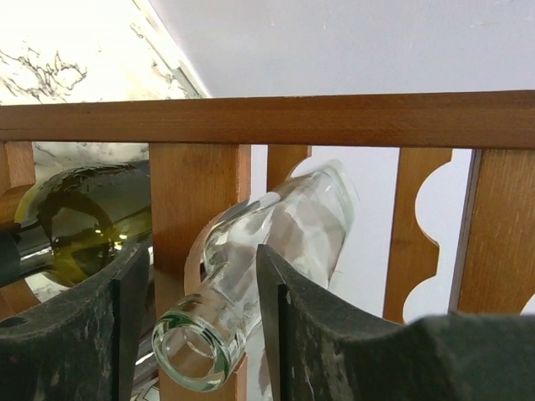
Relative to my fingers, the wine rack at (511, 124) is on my right.
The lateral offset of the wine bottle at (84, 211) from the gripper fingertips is three inches left.
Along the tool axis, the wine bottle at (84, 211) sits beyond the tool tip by two inches.
